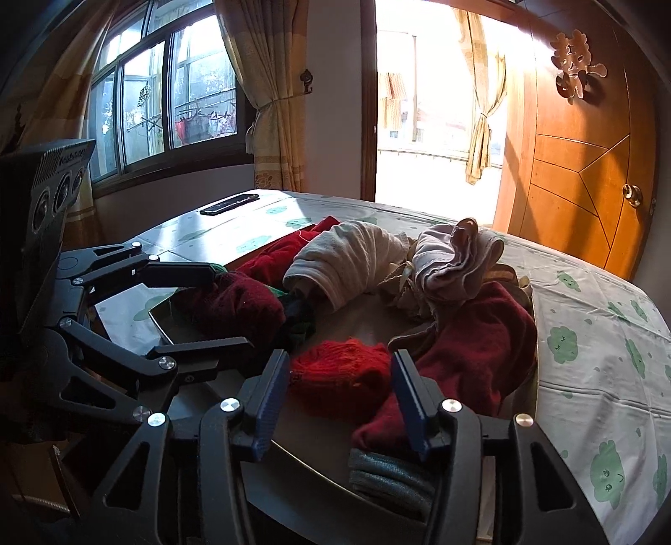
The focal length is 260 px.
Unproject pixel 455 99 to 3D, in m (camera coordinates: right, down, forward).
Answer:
(1.040, -1.718, 1.670)

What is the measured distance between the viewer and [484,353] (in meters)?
0.110

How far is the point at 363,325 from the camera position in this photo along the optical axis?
214 millimetres

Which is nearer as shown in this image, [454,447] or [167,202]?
[454,447]

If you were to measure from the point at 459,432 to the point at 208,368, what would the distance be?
0.375 feet

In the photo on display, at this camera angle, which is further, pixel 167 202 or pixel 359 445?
pixel 167 202

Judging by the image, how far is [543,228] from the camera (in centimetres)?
77.9

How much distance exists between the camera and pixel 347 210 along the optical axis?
0.505 meters

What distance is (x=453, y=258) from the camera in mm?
152

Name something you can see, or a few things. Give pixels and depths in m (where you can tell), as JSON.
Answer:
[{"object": "grey-white garment", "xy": [352, 260], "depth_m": 0.206}, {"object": "wooden door", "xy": [587, 159]}, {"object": "shallow drawer", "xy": [318, 456], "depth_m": 0.122}, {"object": "black remote", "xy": [230, 203], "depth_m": 0.578}, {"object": "folded grey cloth", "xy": [386, 473], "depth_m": 0.085}]

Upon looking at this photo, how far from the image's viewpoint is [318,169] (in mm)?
1052

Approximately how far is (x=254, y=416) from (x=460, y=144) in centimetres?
257.6

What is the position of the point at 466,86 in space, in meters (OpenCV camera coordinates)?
(1.134, -1.824, 1.555)

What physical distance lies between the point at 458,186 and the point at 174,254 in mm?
2437

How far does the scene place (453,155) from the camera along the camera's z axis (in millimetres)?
1985

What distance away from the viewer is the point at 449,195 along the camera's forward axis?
2.184 meters

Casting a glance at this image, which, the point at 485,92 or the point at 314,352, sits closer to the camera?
the point at 314,352

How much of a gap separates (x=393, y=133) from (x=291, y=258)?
229.6 centimetres
